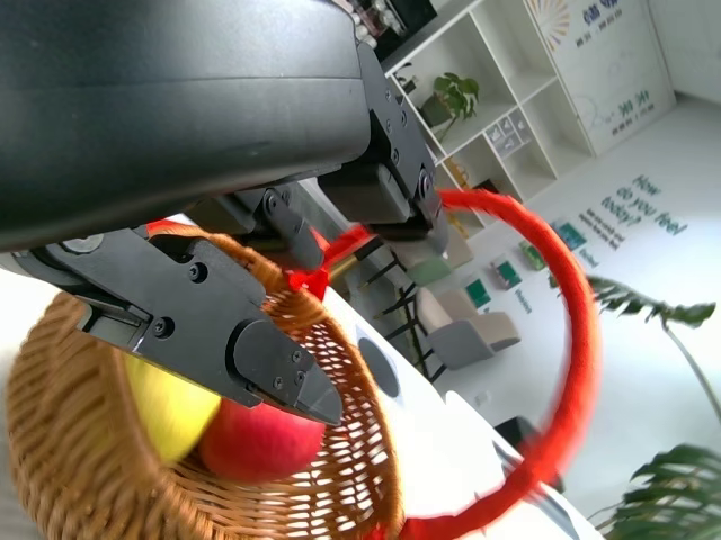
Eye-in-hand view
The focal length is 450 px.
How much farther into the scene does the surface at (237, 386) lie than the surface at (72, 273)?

3 centimeters

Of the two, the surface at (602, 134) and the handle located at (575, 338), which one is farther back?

the surface at (602, 134)

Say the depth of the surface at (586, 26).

317 centimeters

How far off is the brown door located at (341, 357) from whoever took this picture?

I can't tell, because I don't see any brown door.

